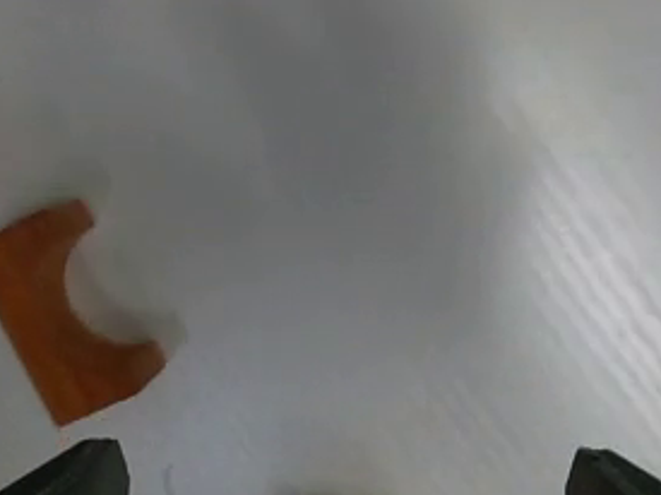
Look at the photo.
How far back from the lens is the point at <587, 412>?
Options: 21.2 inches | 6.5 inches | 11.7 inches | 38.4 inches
11.7 inches
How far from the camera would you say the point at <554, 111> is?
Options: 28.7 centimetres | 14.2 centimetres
28.7 centimetres
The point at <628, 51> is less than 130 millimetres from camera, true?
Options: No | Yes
No
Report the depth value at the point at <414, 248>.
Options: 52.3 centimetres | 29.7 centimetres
29.7 centimetres
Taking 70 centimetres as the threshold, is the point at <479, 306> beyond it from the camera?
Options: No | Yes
No
